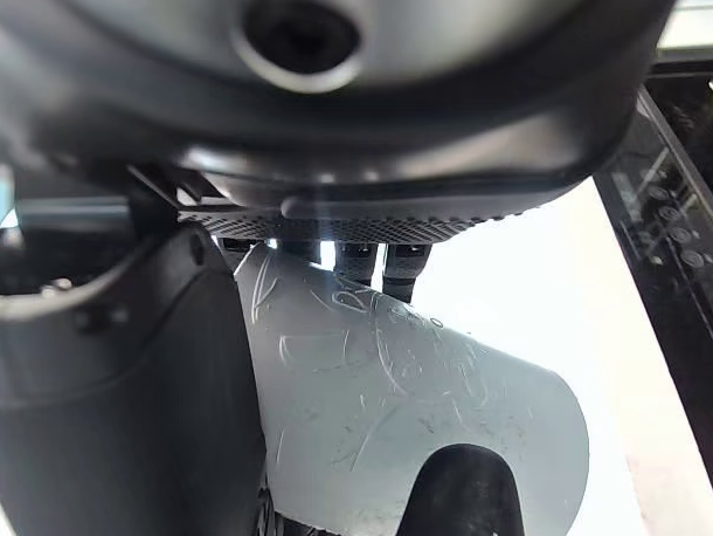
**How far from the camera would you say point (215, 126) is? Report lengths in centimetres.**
That's 5.0 centimetres.

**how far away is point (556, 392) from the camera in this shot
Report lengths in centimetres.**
I'd say 10.7 centimetres.

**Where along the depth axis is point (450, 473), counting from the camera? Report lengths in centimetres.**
Somewhere near 7.3 centimetres.

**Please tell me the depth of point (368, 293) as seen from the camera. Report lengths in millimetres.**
Depth: 101 millimetres.

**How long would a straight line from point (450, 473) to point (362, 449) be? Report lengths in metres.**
roughly 0.021 metres

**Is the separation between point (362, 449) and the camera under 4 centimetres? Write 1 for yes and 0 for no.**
0

